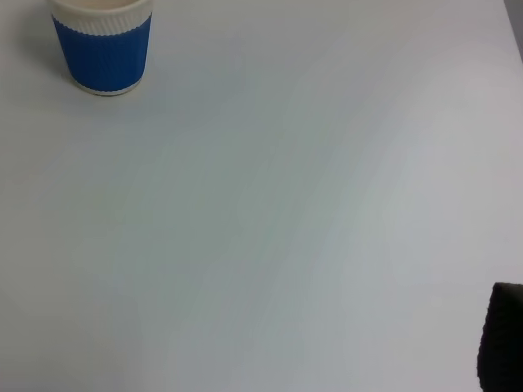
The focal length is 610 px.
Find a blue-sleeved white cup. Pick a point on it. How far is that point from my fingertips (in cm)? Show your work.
Where the fingertips would meet: at (235, 346), depth: about 12.0 cm
Blue-sleeved white cup: at (102, 24), depth: about 32.1 cm
Forward = object depth - fingertip depth = 32.1 - 12.0 = 20.1 cm
Right of the fingertips: about -6.6 cm
Down from the fingertips: about -11.9 cm
Distance = sqrt(forward^2 + right^2 + down^2) = sqrt(20.1^2 + (-6.6)^2 + (-11.9)^2) = 24.3 cm
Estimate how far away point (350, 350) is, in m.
0.292
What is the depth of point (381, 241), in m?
0.333
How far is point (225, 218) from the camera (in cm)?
33.0
